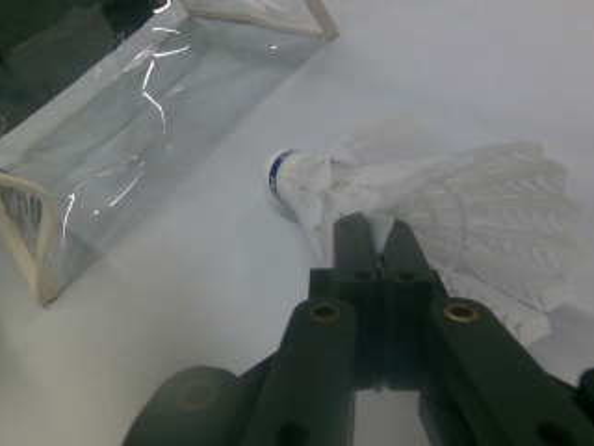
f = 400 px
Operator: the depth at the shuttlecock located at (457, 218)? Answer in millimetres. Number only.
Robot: 126
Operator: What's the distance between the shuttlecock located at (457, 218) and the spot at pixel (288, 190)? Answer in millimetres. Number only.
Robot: 77
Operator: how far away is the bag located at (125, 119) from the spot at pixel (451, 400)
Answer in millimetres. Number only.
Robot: 335
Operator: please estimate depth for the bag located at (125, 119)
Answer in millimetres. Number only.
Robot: 334
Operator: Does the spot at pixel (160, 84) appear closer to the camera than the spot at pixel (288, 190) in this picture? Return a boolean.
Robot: false
